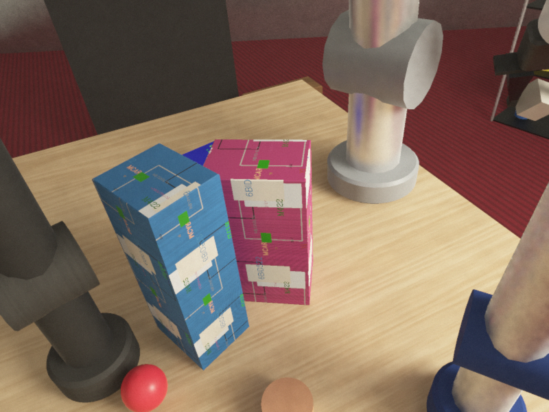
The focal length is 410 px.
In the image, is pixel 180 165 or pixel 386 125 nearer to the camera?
pixel 180 165

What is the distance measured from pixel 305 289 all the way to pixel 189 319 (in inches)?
5.16

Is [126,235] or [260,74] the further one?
[260,74]

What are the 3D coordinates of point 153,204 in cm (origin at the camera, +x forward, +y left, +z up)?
(28.1, 8.2, 0.1)

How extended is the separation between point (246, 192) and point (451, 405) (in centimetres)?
23.4

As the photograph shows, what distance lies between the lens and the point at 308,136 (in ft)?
2.329

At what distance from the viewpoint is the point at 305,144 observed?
1.243ft

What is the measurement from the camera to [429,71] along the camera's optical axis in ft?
1.591

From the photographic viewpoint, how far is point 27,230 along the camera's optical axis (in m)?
0.275

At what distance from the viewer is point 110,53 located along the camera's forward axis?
1728 millimetres

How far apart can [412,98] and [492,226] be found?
0.191 m

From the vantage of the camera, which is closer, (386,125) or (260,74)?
(386,125)

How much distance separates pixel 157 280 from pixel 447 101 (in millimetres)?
2205

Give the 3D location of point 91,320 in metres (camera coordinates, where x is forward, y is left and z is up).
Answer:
(0.352, 0.156, -0.097)

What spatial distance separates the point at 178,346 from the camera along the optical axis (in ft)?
1.370

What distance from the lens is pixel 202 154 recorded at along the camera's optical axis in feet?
2.008

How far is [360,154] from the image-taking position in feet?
1.797

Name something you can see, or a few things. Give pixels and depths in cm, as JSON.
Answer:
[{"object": "ball", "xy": [144, 388], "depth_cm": 35.0}, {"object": "block", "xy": [534, 100], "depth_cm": 51.2}, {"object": "box", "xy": [268, 215], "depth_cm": 36.7}]
